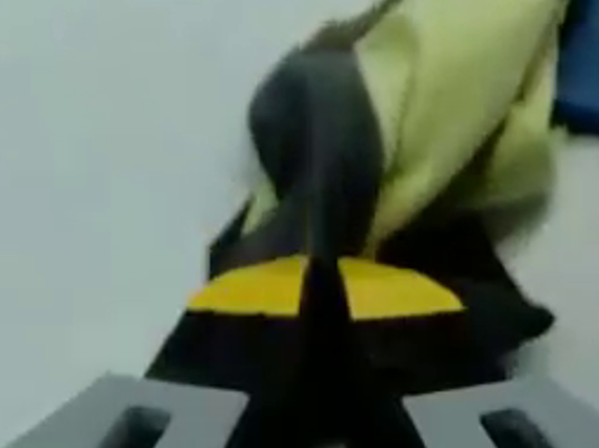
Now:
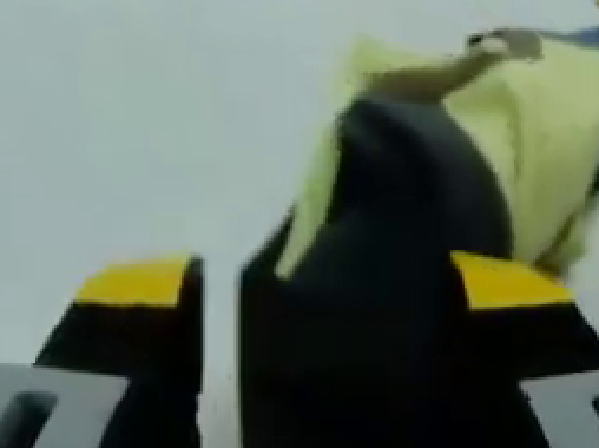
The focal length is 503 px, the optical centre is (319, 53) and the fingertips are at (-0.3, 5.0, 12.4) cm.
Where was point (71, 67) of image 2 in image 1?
[82, 68]
